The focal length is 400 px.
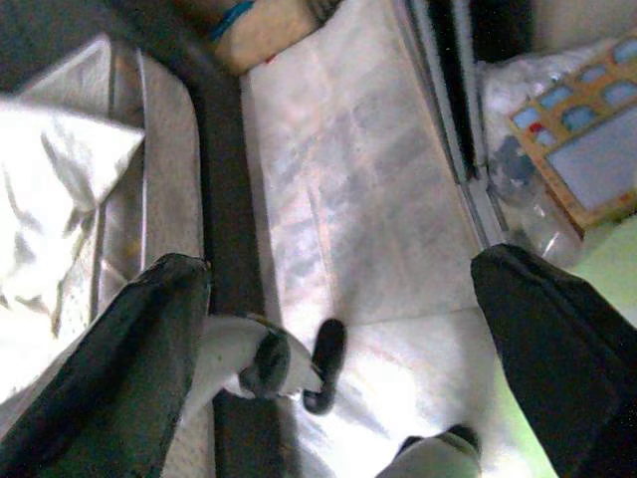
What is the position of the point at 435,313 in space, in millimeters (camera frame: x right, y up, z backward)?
(202, -138, -705)

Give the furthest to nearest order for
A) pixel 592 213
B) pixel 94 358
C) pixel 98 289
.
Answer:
pixel 98 289
pixel 592 213
pixel 94 358

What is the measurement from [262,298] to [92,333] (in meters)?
0.822

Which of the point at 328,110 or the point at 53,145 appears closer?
the point at 53,145

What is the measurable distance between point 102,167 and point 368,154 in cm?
50.5

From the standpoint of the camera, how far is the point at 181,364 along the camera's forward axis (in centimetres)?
8.6

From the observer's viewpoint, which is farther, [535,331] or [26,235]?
[26,235]

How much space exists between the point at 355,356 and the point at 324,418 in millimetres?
127

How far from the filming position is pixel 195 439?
0.614 m

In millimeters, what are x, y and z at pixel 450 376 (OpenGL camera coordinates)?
(215, -235, -665)

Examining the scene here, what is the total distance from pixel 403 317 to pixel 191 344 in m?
0.671

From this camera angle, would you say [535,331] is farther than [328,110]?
No

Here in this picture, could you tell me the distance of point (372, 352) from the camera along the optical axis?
0.734 meters

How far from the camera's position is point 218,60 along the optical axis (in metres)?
1.006

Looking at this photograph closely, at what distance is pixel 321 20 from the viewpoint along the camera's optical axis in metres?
0.996

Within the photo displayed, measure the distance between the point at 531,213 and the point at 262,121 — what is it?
2.337 feet

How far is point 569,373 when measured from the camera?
0.066 m

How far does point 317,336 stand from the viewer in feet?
2.570

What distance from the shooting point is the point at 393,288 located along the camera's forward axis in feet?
2.462

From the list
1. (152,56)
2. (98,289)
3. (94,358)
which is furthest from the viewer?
(152,56)

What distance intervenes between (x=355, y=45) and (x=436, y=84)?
0.567 metres

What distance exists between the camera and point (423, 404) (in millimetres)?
674

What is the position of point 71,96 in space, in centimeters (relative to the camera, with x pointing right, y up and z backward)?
(-47.2, 26.2, -76.4)
